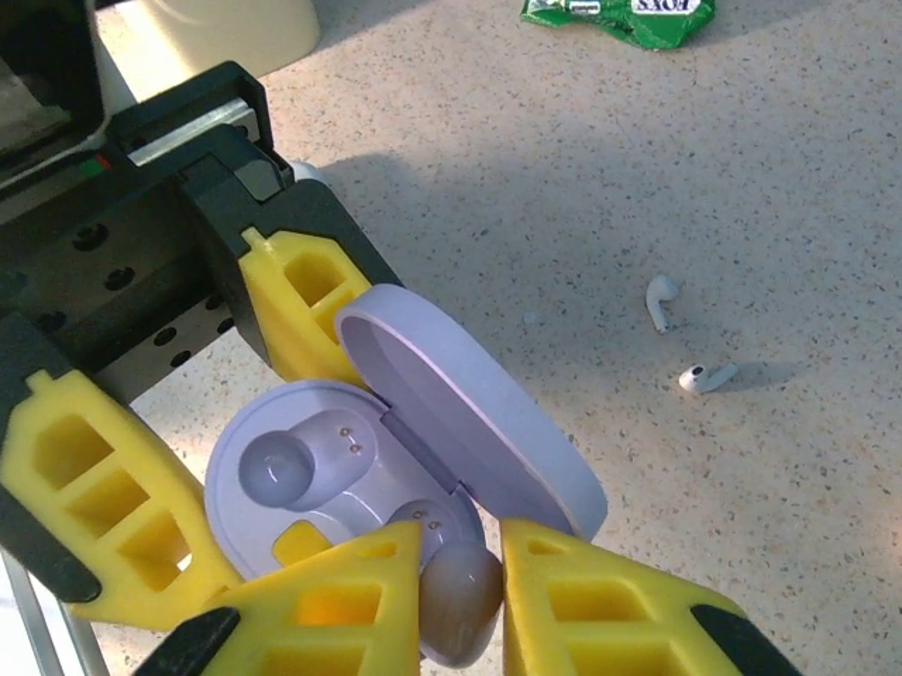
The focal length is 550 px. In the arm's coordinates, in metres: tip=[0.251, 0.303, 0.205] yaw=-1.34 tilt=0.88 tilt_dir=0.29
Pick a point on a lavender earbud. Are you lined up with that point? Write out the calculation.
Lavender earbud: pixel (457, 604)
Where the gripper would land, going straight down: (461, 548)
Error right in the image ≈ 0.000 m
Error up in the image ≈ -0.008 m
Image right, in the arm's axes = (cos(yaw), sin(yaw)) = (cos(-1.34), sin(-1.34)) = (0.229, -0.973)
Image up, in the arm's axes = (-sin(yaw), cos(yaw)) = (0.973, 0.229)
Move = error right × image right + error up × image up = 0.000 × (0.229, -0.973) + (-0.008) × (0.973, 0.229) = (-0.008, -0.002) m
Target = tip + move = (0.251, 0.303) + (-0.008, -0.002) = (0.243, 0.301) m
Length of the move = √((-0.008)² + (-0.002)²) = 0.008 m
Lined up (within 0.02 m)? 0.008 < 0.02, so yes
